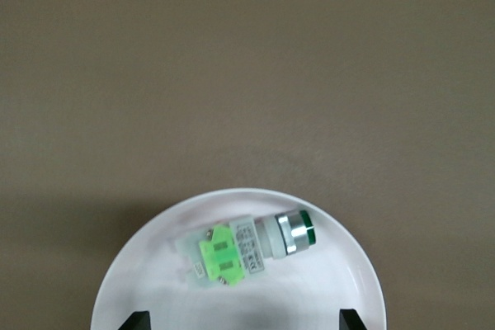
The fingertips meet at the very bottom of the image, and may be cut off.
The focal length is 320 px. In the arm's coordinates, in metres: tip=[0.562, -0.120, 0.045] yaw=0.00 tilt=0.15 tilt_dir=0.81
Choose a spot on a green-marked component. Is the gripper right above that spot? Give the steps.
Green-marked component: pixel (220, 257)
Where the gripper would land: (241, 287)
Offset right in the image: about -0.013 m
Offset up in the image: about 0.026 m
Image right, in the arm's axes = (cos(yaw), sin(yaw)) = (cos(0.00), sin(0.00)) = (1.000, 0.000)
Image up, in the arm's axes = (-sin(yaw), cos(yaw)) = (0.000, 1.000)
Move = offset right * image right + offset up * image up = -0.013 * (1.000, 0.000) + 0.026 * (0.000, 1.000) = (-0.013, 0.026) m
Goal = tip + move = (0.562, -0.120) + (-0.013, 0.026) = (0.549, -0.094) m
Length of the move = sqrt((-0.013)^2 + 0.026^2) = 0.029 m
Lined up (within 0.02 m)? 0.029 >= 0.02, so no
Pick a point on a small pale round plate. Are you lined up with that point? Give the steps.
Small pale round plate: pixel (279, 313)
Where the gripper would land: (241, 287)
Offset right in the image: about 0.025 m
Offset up in the image: about -0.019 m
Image right, in the arm's axes = (cos(yaw), sin(yaw)) = (cos(0.00), sin(0.00)) = (1.000, 0.000)
Image up, in the arm's axes = (-sin(yaw), cos(yaw)) = (0.000, 1.000)
Move = offset right * image right + offset up * image up = 0.025 * (1.000, 0.000) + (-0.019) * (0.000, 1.000) = (0.025, -0.019) m
Goal = tip + move = (0.562, -0.120) + (0.025, -0.019) = (0.587, -0.139) m
Length of the move = sqrt(0.025^2 + (-0.019)^2) = 0.031 m
Lined up (within 0.02 m)? 0.031 >= 0.02, so no
